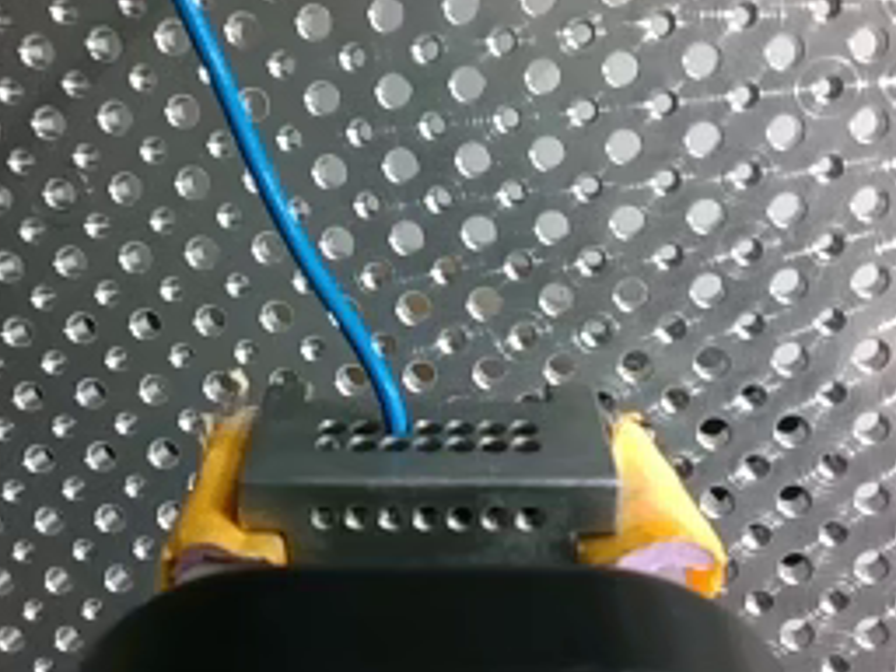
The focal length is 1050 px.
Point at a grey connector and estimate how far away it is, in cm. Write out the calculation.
Position in the image: (425, 453)
Endpoints: (240, 475), (614, 479)
Size in the image = sqrt((614 - 240)^2 + (479 - 475)^2) = 374 px
Real size: about 4.4 cm
Distance from the camera = focal length * real size / size in the image = 1050 * 4.4 / 374 = 12.4 cm
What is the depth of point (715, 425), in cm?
29.4
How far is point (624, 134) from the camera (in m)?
0.278
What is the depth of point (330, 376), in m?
0.305
